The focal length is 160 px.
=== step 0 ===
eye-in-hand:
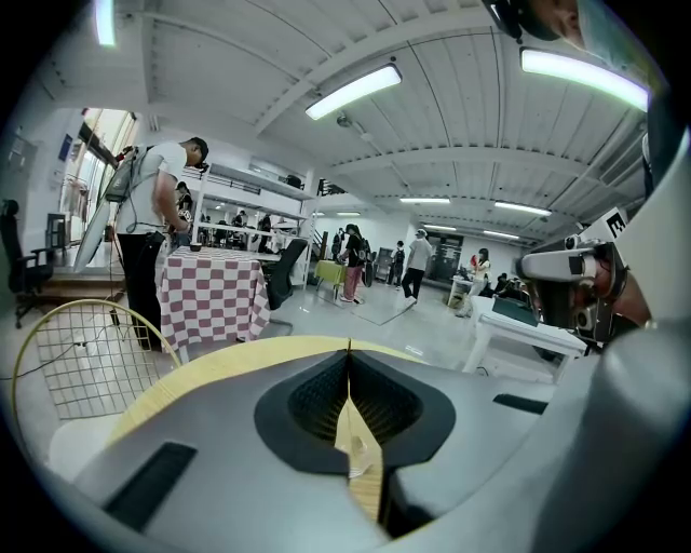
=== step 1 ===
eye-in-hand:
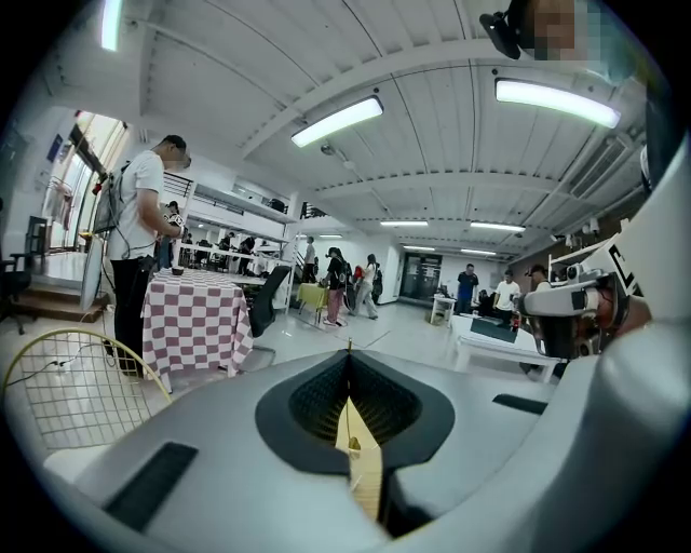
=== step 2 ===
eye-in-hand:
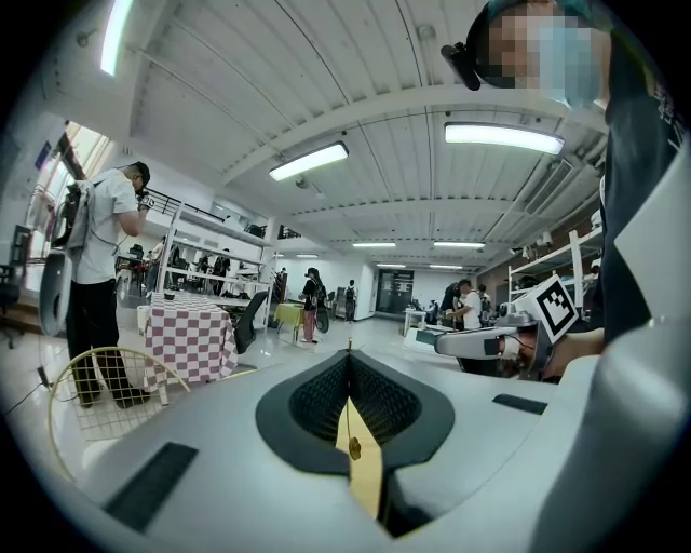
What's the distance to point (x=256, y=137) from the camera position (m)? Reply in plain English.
Seen from the camera, point (x=256, y=137) lies at a depth of 1.71 metres.
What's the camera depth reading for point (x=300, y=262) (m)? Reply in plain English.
The distance from the camera to point (x=300, y=262) is 6.05 metres.
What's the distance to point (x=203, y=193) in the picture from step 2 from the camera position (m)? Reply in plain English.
Point (x=203, y=193) in the picture from step 2 sits 5.77 metres from the camera.
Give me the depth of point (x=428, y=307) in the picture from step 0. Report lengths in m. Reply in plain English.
The range from the camera to point (x=428, y=307) in the picture from step 0 is 3.75 metres.
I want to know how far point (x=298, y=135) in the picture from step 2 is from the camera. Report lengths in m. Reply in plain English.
Relative to the camera, point (x=298, y=135) in the picture from step 2 sits at a depth of 1.57 metres.
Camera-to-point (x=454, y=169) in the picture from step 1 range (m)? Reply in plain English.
Relative to the camera, point (x=454, y=169) in the picture from step 1 sits at a depth of 2.12 metres.
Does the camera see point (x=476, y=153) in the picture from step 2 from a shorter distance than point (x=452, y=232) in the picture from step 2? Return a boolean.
True
